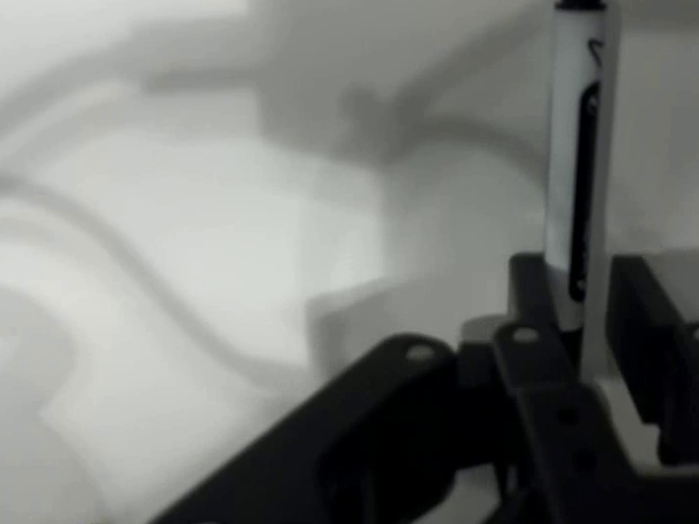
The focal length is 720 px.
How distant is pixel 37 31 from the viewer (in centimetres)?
15.7

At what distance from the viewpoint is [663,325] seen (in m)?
0.130

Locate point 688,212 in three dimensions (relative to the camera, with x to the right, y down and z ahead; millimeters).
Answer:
(78, -11, 159)

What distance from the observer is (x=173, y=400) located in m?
0.191

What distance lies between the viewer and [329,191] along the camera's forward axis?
0.165 m

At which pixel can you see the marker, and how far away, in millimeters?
[577, 155], 148 millimeters

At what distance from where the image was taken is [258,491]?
9.4cm

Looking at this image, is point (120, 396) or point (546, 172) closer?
point (546, 172)

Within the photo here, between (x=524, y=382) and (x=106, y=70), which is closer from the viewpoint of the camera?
(x=524, y=382)

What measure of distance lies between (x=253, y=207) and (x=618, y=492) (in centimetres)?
10.9

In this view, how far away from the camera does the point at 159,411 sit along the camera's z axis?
7.57 inches

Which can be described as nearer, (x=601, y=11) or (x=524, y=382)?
(x=524, y=382)

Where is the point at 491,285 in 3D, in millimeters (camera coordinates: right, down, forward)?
(34, 6, 170)

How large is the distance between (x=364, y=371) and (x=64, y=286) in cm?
9.4

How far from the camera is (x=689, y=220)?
0.160 meters

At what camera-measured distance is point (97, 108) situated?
16.2 cm

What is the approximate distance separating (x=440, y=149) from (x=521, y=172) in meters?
0.019

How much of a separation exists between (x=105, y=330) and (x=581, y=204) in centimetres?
11.6
